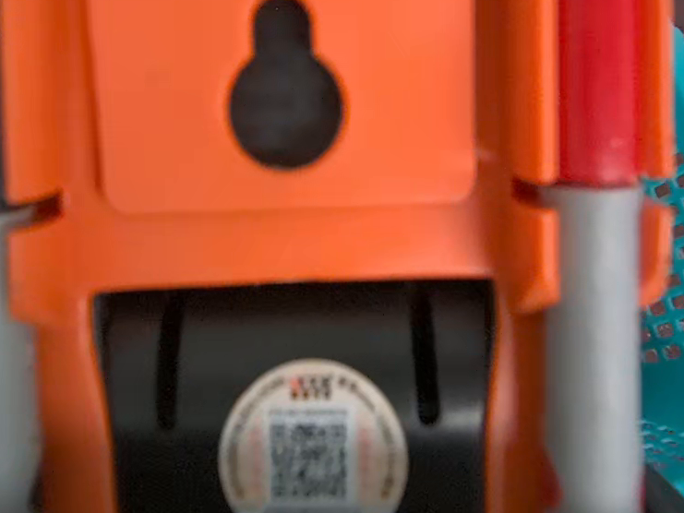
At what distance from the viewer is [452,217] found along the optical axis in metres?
0.064

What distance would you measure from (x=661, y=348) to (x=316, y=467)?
1.074ft

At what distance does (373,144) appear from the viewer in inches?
2.42

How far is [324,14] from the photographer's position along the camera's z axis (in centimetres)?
5.8

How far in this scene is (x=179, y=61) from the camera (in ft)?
0.193

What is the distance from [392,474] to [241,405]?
0.056ft

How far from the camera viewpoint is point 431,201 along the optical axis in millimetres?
63

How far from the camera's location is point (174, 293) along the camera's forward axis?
69 mm

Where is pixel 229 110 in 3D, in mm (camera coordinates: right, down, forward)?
(-11, -14, 61)

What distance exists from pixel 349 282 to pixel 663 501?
52 mm

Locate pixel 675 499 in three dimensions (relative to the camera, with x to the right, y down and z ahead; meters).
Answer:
(0.043, 0.028, 0.088)

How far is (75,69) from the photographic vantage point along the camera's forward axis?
0.059m

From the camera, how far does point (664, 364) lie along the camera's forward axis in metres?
0.347

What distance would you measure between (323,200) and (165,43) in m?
0.021

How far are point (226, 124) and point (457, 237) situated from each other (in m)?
0.026

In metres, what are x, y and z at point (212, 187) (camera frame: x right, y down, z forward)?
(-0.013, -0.007, 0.062)

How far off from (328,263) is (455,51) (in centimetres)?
2.4

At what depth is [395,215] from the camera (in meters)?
0.064
